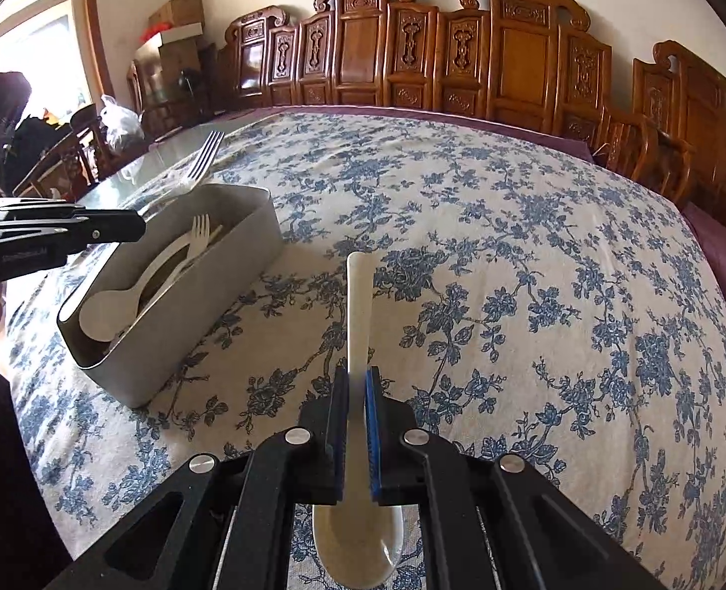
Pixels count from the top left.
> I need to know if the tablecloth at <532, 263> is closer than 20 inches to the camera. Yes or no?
Yes.
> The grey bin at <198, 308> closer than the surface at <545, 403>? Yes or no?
No.
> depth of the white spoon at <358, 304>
5.8 inches.
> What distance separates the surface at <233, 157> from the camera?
18.9 inches.
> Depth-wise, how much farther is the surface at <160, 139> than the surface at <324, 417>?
45.4 inches.
